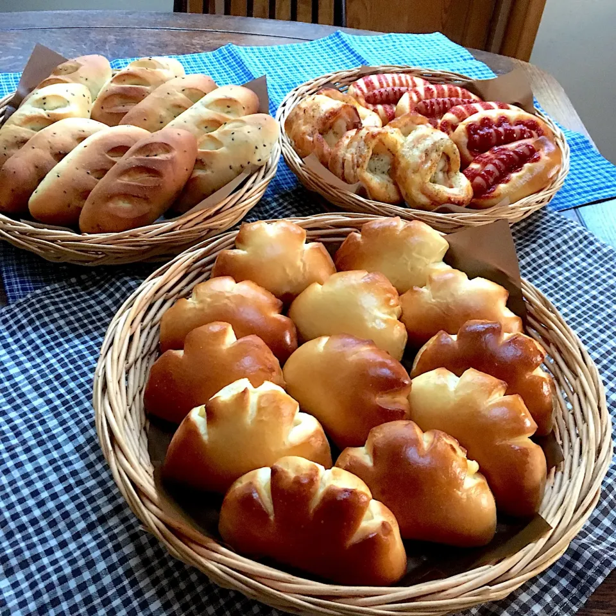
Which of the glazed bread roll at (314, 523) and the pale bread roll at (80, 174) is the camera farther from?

pale bread roll

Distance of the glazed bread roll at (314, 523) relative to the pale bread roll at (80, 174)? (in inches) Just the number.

17.3

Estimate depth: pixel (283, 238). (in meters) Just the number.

0.764

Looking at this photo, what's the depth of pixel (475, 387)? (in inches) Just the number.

25.9

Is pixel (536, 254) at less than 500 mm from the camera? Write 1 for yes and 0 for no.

0

